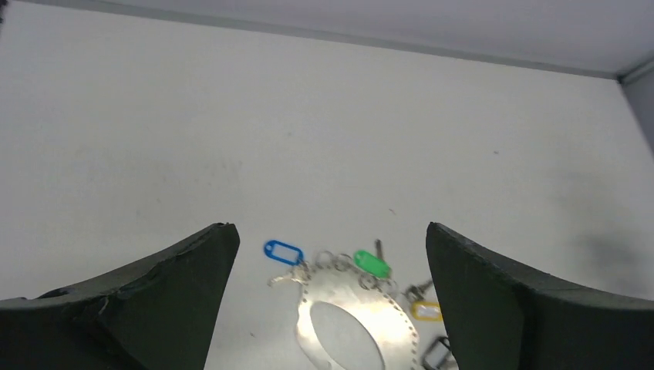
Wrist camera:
Question: Is it accurate to tell a viewer of this photo that the yellow tag at column 426, row 310 sits on the left side of the blue tag at column 271, row 244?
Answer: No.

Question: If you trim the photo inward from its right edge, which gets cut off first, the blue tag at column 271, row 244 or the yellow tag at column 426, row 310?
Answer: The yellow tag.

Question: To line up the gripper with the green tag at column 366, row 261, which way, right or left, should the green tag at column 366, row 261 be moved in the camera's view?
Answer: Left.

